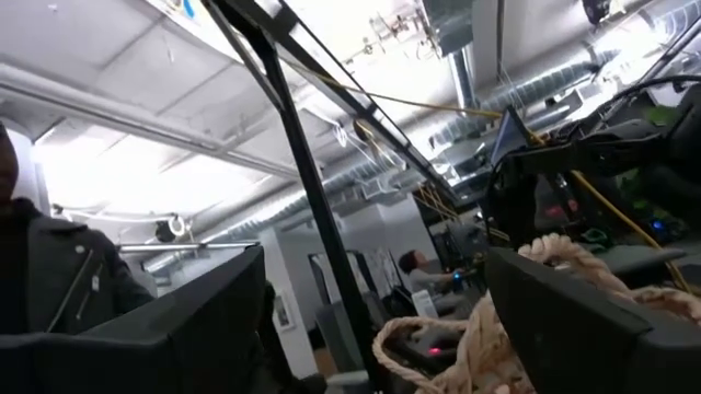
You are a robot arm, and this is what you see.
1. How far off is pixel <558, 363> from whoever took this picture (cm)? Number only.
8
2. If you stretched a string from pixel <659, 273> straight to pixel <104, 42>, how long would it be (cm)? Number only.
316
3. How far is pixel <560, 305> from me, looking through this camera (cm)? Number only.
8
